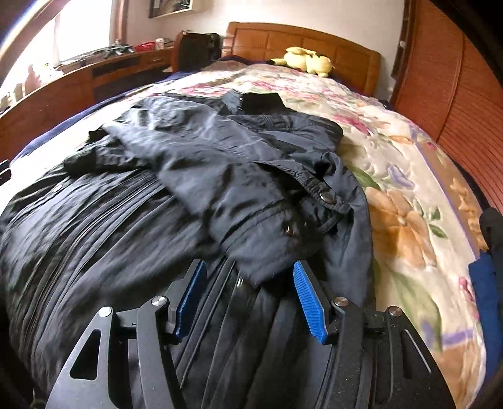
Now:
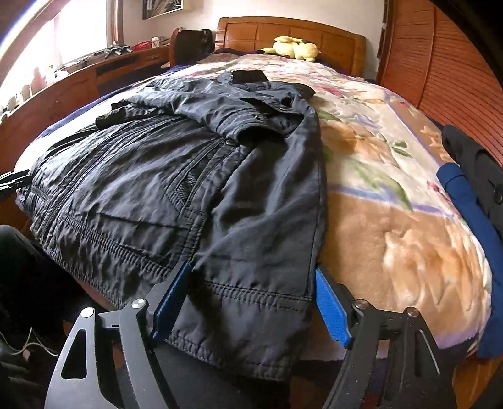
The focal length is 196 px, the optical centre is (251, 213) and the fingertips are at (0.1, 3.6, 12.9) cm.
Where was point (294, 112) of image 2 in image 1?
[343, 210]
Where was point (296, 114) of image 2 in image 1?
[346, 213]
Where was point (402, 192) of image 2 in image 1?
[439, 322]
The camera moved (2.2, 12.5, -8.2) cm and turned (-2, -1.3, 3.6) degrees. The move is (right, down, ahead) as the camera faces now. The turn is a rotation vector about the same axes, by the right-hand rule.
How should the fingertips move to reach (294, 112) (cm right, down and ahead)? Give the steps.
Same point in image 1: (343, 210)
Lens distortion: too large to triangulate
Depth: about 24.9 cm
Right of the camera: about 6.1 cm
Down from the camera: about -14.5 cm
From the fingertips = (right, down, depth) - fingertips = (6.1, -14.5, 24.9) - (0.1, 3.6, 12.9) = (6.0, -18.1, 12.0) cm
If I closed now, would that point be between the fingertips? no
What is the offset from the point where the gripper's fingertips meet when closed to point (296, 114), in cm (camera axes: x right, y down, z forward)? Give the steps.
Same point in image 1: (346, 213)
Lens distortion: too large to triangulate
Depth: about 24.8 cm
Right of the camera: about 6.4 cm
Down from the camera: about -14.2 cm
From the fingertips = (right, down, depth) - fingertips = (6.4, -14.2, 24.8) - (0.1, 3.6, 12.9) = (6.3, -17.8, 11.9) cm
If I closed now, would that point be between the fingertips? no
